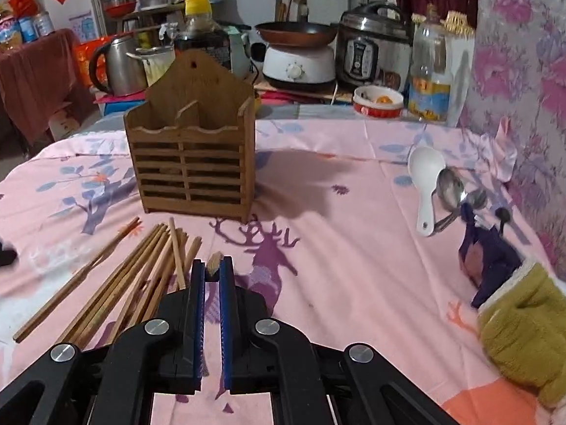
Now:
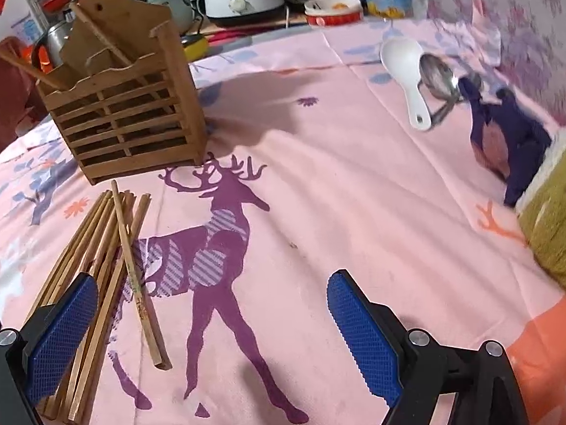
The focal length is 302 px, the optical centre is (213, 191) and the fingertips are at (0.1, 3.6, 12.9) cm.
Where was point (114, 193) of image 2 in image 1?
[170, 228]
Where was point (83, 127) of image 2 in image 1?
[155, 165]
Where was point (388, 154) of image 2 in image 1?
[392, 250]
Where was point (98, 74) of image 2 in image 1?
[184, 128]
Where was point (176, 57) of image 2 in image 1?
[251, 133]
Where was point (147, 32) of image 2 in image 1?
[236, 108]
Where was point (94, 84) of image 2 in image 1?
[179, 135]
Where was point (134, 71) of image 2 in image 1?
[216, 137]
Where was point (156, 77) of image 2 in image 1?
[232, 147]
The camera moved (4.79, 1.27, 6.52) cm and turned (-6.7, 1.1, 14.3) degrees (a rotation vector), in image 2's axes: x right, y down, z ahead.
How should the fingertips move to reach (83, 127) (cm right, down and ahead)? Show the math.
In image 1: (155, 165)
Lens distortion: too large to triangulate
Estimated depth: about 28.5 cm
Right of the camera: about -13.3 cm
Down from the camera: about -6.6 cm
Offset = (right, down, depth) - fingertips = (-13.3, -6.6, 28.5) - (0.1, 3.6, 12.9) = (-13.4, -10.2, 15.6) cm
Between the fingers? no
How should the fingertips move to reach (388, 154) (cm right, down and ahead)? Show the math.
In image 1: (392, 250)
Lens distortion: too large to triangulate
Estimated depth: about 22.0 cm
Right of the camera: about 14.6 cm
Down from the camera: about -3.0 cm
Offset = (right, down, depth) - fingertips = (14.6, -3.0, 22.0) - (0.1, 3.6, 12.9) = (14.5, -6.6, 9.1) cm
Between the fingers? no
